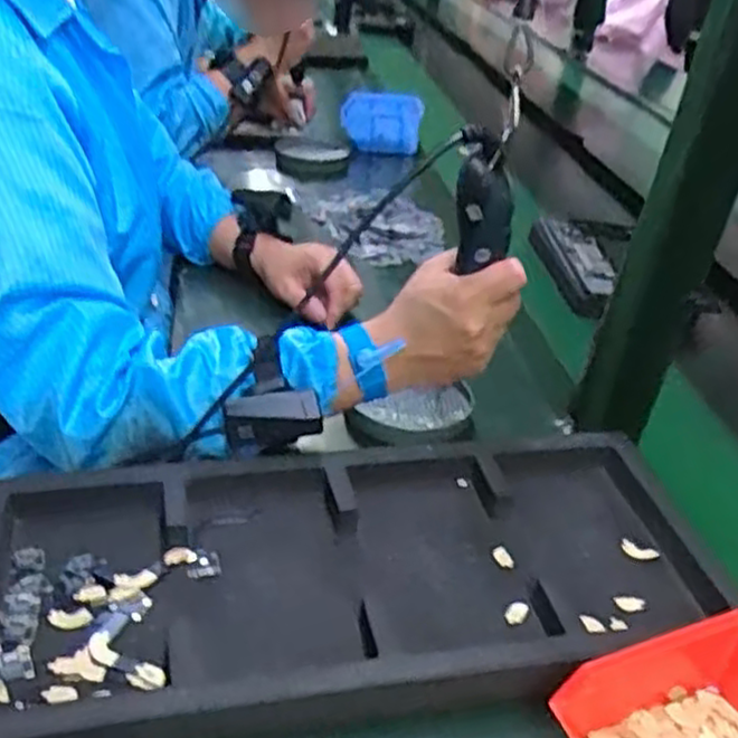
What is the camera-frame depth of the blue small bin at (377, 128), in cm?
137.9
